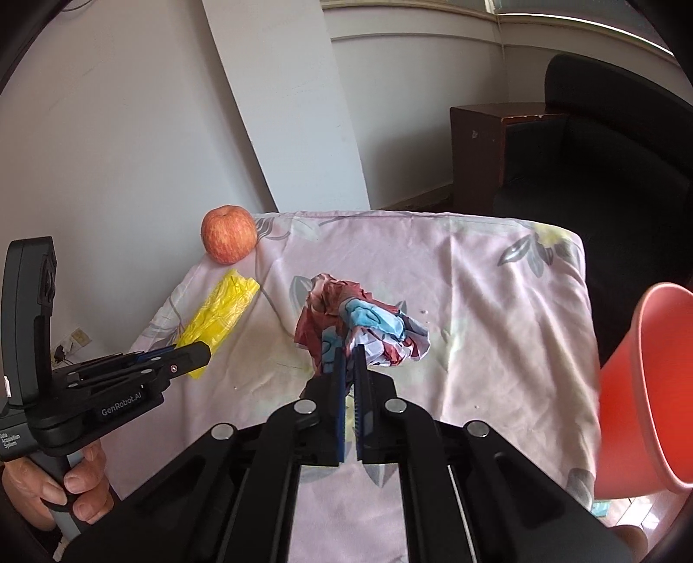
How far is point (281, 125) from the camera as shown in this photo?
56.8 cm

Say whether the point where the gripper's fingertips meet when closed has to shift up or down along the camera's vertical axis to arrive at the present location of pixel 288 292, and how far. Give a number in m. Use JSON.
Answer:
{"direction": "up", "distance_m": 0.030}

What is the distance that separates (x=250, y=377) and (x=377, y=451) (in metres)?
0.19

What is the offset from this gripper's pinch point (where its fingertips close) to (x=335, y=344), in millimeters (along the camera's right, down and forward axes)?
(-8, -5, 12)

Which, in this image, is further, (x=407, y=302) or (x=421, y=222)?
(x=421, y=222)

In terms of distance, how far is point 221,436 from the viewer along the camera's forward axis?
0.205ft

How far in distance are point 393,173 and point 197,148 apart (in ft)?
2.52

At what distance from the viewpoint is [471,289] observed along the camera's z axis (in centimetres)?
23.1

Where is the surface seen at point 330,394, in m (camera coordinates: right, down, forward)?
(-0.006, 0.038, 0.089)

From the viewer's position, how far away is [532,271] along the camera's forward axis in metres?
0.23

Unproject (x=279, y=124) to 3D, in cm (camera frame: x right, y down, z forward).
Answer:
(-16.8, -40.2, 56.4)

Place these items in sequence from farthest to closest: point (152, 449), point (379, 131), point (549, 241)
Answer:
point (379, 131) > point (549, 241) > point (152, 449)

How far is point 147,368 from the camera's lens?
11.5cm

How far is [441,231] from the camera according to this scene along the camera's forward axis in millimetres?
282

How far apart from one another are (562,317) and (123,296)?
1.18m

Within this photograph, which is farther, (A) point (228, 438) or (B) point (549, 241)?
(B) point (549, 241)

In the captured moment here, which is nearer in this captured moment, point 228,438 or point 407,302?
point 228,438

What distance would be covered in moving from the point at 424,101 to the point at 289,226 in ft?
3.07

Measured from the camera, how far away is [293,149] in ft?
2.04

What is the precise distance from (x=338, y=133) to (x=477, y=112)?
37.4cm

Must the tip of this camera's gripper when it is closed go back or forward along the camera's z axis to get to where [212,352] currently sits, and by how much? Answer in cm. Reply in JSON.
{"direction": "forward", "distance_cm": 5.5}

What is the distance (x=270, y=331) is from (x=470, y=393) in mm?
190

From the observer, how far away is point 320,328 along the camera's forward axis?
15.3cm

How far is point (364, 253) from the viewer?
0.986 ft

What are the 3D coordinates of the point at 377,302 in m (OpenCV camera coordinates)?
(0.016, 0.009, 0.144)

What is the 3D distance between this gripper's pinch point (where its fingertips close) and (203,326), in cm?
12.1

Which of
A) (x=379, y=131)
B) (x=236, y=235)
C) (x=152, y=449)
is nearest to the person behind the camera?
(x=152, y=449)
